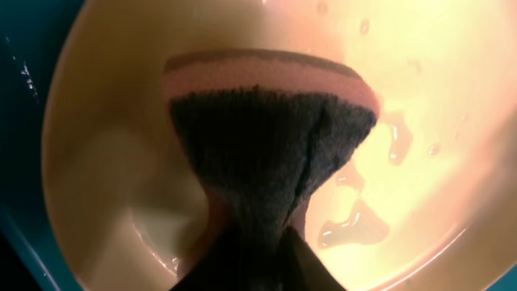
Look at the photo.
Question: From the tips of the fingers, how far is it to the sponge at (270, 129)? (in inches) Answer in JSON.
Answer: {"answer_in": 1.9}

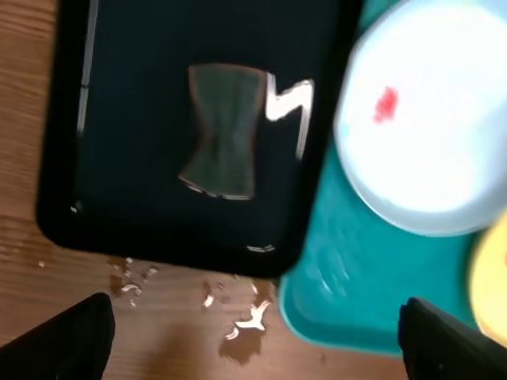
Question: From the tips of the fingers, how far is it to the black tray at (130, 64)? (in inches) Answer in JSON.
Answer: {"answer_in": 8.5}

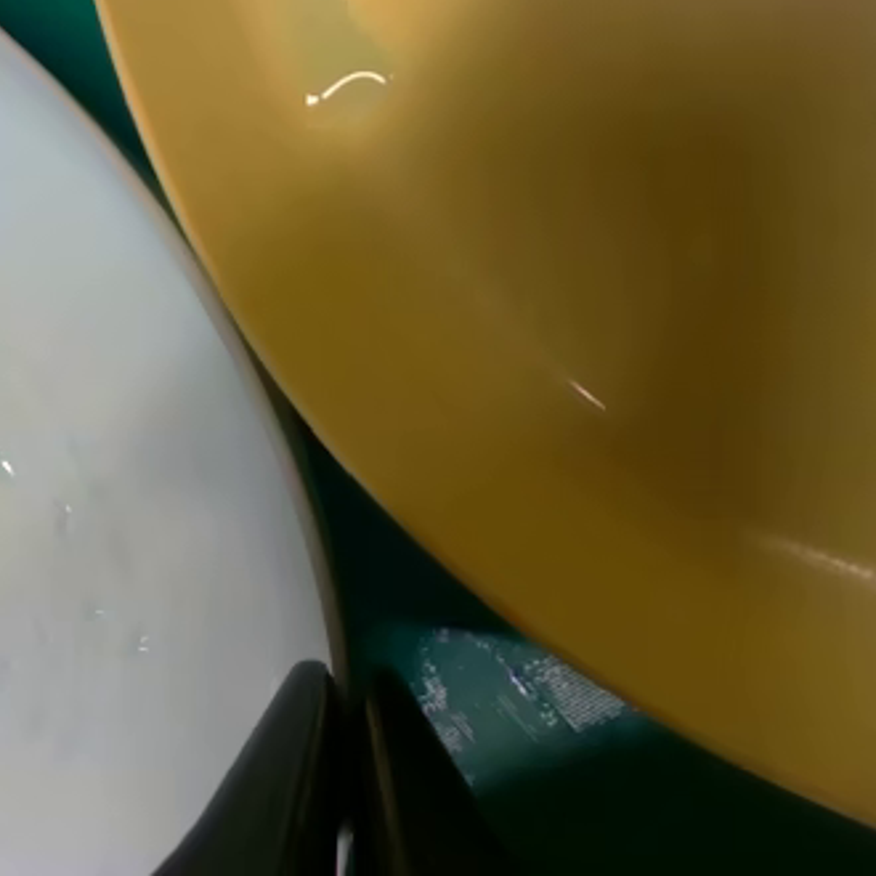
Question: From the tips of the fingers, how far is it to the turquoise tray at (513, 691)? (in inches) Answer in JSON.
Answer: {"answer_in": 1.0}

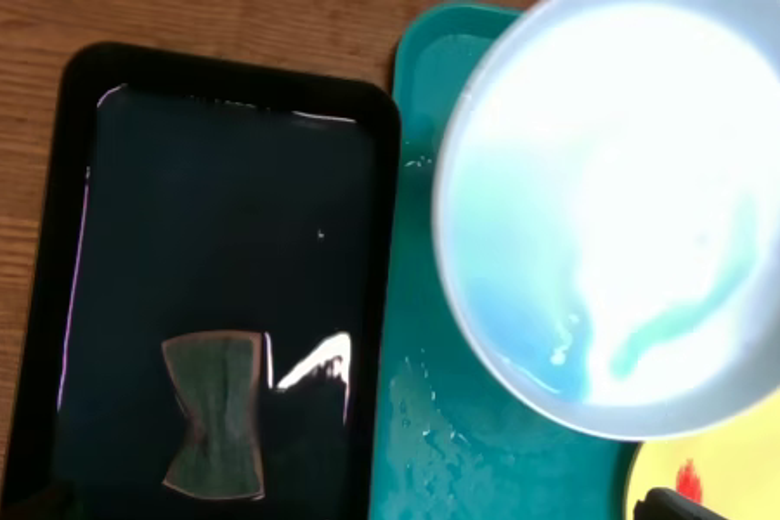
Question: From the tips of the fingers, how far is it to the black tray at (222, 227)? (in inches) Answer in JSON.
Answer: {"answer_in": 10.7}

